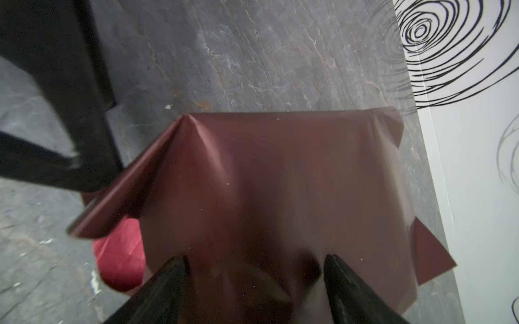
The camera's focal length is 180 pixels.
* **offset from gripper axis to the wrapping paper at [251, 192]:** Left: 2mm, up: 39mm.
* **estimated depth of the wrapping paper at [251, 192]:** 82mm.
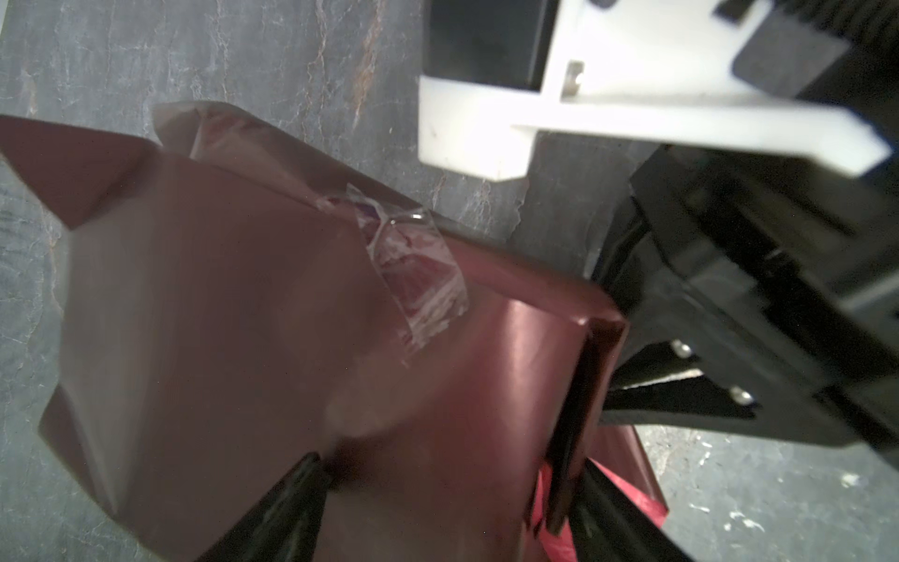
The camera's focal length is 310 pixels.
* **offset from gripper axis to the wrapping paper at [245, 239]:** Left: 62mm, up: 56mm.
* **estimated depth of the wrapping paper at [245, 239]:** 97mm.
